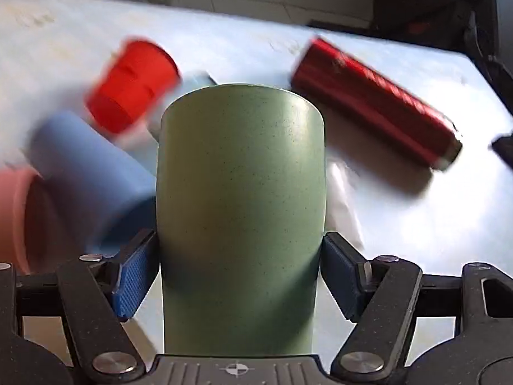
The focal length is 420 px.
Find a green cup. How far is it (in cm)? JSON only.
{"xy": [241, 195], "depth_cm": 12.3}
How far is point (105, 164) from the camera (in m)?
0.253
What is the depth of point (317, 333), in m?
0.283
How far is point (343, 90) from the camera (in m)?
0.418
